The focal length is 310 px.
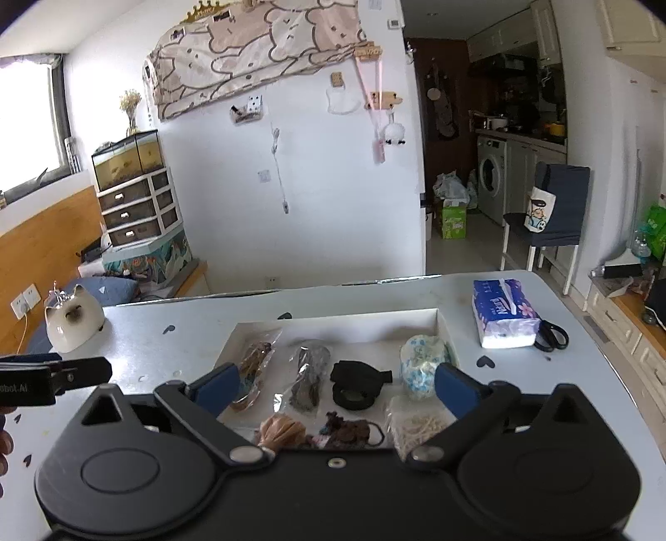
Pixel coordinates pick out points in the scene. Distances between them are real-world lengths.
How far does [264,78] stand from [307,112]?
0.242 m

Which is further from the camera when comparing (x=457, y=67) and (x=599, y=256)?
(x=457, y=67)

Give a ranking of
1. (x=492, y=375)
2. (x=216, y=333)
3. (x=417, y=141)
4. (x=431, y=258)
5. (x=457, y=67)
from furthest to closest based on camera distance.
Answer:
(x=457, y=67), (x=431, y=258), (x=417, y=141), (x=216, y=333), (x=492, y=375)

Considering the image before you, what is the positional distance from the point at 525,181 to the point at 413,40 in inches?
76.85

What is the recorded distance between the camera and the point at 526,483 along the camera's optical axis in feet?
0.135

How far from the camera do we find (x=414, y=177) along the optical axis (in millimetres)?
1274

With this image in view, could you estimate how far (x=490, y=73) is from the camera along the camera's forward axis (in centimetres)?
230.4

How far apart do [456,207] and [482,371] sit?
90.85 inches

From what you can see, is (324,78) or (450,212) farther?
(450,212)

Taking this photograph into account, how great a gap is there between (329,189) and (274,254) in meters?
0.424

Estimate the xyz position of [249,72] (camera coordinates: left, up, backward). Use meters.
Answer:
(0.373, 0.894, -1.009)

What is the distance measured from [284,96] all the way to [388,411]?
1.249m

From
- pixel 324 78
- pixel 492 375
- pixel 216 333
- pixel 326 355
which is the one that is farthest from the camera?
pixel 324 78

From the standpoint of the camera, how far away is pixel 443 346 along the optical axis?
38.4cm

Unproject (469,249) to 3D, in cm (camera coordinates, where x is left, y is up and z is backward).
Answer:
(-104.6, 32.2, -234.9)

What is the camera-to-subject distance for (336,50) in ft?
3.157

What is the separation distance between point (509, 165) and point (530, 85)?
3.239 feet

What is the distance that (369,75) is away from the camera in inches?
40.83

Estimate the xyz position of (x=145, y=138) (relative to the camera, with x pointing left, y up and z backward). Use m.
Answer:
(0.871, 0.676, -1.068)

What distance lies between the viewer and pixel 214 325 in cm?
57.9

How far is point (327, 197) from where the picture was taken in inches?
52.82

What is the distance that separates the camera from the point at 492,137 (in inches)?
95.83

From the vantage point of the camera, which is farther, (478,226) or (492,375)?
(478,226)
